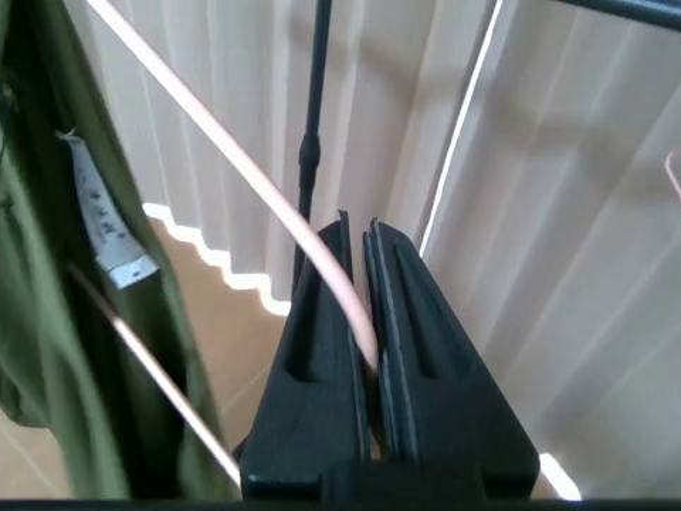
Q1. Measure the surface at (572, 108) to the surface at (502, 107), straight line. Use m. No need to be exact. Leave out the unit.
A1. 0.09

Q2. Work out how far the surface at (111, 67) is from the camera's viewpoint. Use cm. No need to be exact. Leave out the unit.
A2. 109

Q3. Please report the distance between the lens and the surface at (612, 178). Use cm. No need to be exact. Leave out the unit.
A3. 66

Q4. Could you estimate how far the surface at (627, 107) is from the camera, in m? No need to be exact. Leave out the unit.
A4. 0.60

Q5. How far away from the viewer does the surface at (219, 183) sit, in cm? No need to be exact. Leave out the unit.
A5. 109

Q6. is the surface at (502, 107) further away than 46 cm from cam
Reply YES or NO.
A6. YES

